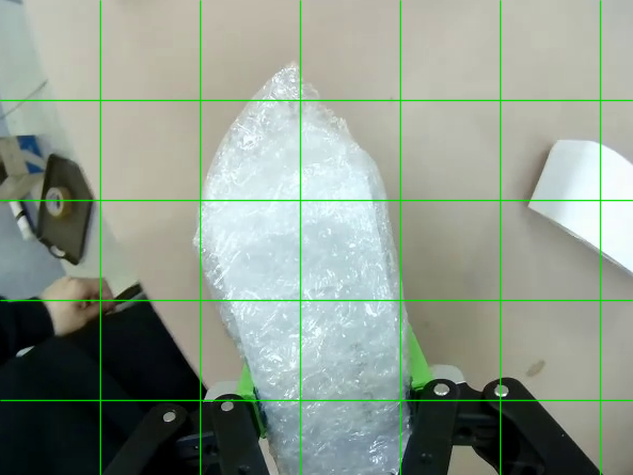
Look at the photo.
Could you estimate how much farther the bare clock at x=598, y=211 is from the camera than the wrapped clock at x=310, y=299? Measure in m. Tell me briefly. Estimated 0.051 m.
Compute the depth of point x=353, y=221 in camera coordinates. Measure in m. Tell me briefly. Around 0.099 m.
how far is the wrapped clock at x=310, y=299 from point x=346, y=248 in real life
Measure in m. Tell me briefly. roughly 0.017 m
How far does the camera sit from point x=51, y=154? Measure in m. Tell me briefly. 1.268 m from the camera.
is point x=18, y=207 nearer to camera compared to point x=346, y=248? nope
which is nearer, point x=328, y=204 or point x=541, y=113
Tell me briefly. Point x=328, y=204, by the look of it.
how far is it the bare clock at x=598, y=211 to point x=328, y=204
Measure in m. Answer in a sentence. It comes to 0.147 m.
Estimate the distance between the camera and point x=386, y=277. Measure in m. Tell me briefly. Maybe 0.104 m.
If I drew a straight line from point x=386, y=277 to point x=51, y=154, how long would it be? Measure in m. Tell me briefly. Around 1.624 m, point to point.
